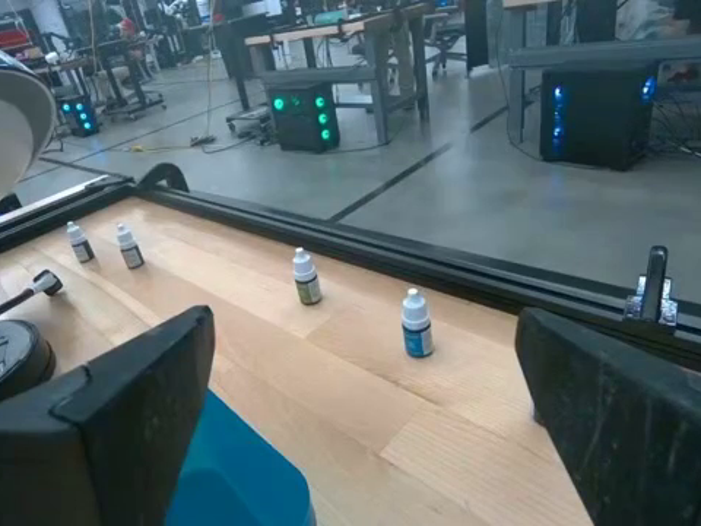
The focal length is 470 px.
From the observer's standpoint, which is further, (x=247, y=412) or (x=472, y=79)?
(x=472, y=79)

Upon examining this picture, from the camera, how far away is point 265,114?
3.472 m

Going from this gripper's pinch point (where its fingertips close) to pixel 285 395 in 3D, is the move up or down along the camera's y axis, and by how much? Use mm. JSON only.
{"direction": "down", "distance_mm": 68}

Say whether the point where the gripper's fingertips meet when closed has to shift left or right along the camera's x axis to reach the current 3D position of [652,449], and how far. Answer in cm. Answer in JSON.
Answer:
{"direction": "right", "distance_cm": 4.1}

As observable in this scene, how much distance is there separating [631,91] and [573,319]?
2454 millimetres

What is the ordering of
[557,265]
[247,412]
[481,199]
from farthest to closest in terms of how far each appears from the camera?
[481,199], [557,265], [247,412]

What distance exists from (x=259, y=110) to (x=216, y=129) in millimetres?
453

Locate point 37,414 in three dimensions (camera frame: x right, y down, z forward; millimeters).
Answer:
(-41, 20, 59)

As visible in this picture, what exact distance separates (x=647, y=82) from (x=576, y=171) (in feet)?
1.623

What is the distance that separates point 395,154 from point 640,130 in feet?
4.202

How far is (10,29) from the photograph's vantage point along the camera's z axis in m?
3.384

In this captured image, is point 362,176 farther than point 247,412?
Yes

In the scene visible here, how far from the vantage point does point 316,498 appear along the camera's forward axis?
0.793 ft

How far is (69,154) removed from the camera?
3589 mm

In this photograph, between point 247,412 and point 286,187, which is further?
point 286,187

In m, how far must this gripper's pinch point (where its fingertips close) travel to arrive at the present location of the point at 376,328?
0.246

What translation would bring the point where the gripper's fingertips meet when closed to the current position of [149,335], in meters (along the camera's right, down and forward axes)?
(-0.042, -0.004, -0.019)

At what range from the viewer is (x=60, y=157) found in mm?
3561

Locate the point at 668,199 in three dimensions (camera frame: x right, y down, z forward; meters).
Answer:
(1.382, -0.277, 2.154)

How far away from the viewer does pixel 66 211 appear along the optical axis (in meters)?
0.653

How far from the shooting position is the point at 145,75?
4.468 m

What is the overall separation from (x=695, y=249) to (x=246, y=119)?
290.9cm

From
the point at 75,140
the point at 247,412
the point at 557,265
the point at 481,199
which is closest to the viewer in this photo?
the point at 247,412

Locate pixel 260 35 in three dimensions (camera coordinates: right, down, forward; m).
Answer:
(-0.590, -1.487, 3.056)

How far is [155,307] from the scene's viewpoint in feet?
1.378

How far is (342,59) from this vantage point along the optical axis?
311.3 centimetres

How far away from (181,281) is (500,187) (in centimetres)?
227.0
